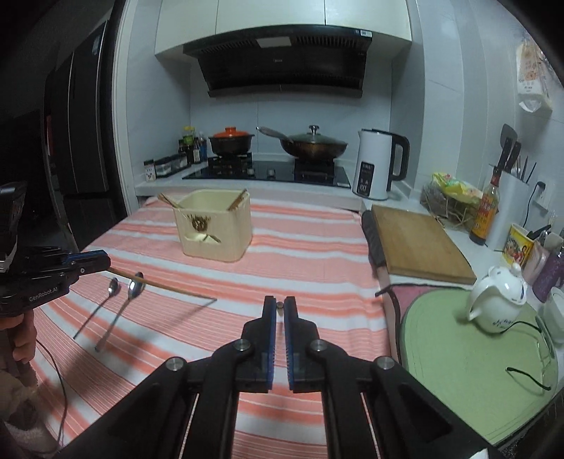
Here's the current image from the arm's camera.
Need to know the nearer one: the wooden cutting board located at <419, 243> or the spot at <312, 141>.
Answer: the wooden cutting board located at <419, 243>
Need to know the nearer one: the spot at <162, 241> or the spot at <255, 153>.
Answer: the spot at <162, 241>
Need to know the nearer one: the spot at <381, 321> or the spot at <381, 230>.
Answer: the spot at <381, 321>
Need to know the nearer one: the spot at <221, 262> or the spot at <405, 340>.
Answer: the spot at <405, 340>
Let me check the distance from the wooden cutting board located at <419, 243> to the spot at <221, 262>.
Answer: about 44.7 centimetres
Can you measure the spot at <162, 241> to the spot at <381, 321>?
Answer: about 56.6 centimetres
From the spot at <405, 340>, how far is the spot at <312, 141>?
Answer: about 79.4 centimetres
